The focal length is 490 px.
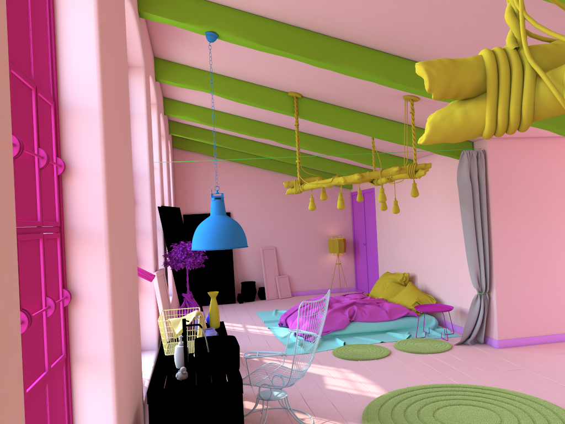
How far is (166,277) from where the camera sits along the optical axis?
687 centimetres

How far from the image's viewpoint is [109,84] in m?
2.53

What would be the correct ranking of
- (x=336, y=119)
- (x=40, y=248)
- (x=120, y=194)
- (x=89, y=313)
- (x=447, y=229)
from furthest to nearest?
1. (x=447, y=229)
2. (x=336, y=119)
3. (x=120, y=194)
4. (x=89, y=313)
5. (x=40, y=248)

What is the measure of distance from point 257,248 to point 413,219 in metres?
4.41

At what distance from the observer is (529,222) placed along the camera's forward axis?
6.93 m

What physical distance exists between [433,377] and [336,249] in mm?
6527

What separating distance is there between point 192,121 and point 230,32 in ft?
13.5

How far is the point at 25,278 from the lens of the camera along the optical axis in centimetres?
176

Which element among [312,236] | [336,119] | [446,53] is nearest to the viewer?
[446,53]

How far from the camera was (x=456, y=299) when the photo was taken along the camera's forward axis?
25.7 feet

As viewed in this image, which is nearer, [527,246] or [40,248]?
[40,248]

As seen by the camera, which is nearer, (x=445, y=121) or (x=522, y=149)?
(x=445, y=121)

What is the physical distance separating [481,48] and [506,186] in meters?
3.12

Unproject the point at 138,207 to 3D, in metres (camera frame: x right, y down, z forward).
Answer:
(-1.42, -0.10, 4.84)

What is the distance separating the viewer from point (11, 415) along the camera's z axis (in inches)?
39.8

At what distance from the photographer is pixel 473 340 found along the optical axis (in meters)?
7.11

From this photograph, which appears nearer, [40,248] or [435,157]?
[40,248]

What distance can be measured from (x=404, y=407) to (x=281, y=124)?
5255 mm

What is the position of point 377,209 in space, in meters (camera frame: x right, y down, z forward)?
(2.14, -0.18, 10.98)

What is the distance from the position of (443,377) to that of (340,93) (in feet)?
12.1

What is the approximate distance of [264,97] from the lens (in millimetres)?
6602

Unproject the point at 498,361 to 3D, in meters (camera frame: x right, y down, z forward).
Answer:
(2.75, 1.83, 6.23)

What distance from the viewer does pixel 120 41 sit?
3056 mm
